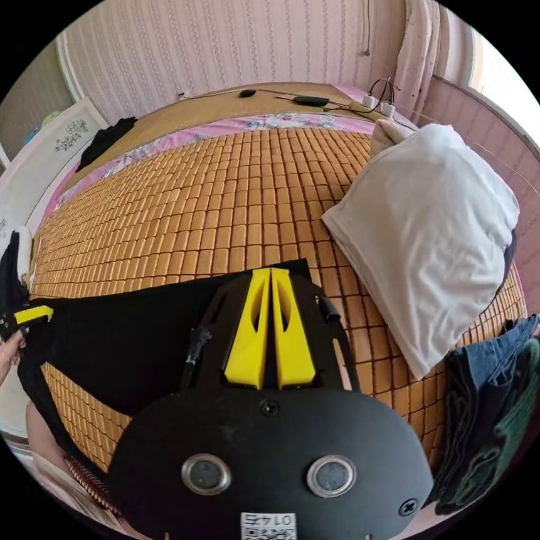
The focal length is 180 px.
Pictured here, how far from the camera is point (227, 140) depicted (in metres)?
0.388

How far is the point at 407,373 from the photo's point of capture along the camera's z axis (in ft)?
0.479

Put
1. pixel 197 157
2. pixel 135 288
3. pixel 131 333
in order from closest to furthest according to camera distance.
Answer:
pixel 131 333 < pixel 135 288 < pixel 197 157

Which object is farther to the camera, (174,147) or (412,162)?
(174,147)

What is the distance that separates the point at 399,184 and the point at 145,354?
359 millimetres

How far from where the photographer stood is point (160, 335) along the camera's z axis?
188mm

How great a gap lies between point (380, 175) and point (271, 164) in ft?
0.750

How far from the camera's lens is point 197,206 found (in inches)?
11.16

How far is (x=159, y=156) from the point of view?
1.339 feet

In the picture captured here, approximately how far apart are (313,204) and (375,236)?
11.8 centimetres

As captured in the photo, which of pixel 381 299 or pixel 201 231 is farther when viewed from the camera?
pixel 201 231

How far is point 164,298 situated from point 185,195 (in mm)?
204

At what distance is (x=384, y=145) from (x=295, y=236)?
0.195 meters

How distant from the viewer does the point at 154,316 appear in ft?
0.653

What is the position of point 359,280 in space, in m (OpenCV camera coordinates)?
(0.111, 0.012, 0.203)

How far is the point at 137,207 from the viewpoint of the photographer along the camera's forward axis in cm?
31.0

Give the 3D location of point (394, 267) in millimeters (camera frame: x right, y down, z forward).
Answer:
(127, -3, 154)

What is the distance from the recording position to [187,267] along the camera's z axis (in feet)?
0.763

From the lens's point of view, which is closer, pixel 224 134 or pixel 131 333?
pixel 131 333

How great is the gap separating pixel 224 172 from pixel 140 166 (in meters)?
0.351

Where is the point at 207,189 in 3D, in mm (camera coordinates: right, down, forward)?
(-118, -153, 302)

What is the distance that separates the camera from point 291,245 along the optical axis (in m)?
0.233

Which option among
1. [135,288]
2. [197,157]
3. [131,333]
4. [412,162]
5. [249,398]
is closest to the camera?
[249,398]
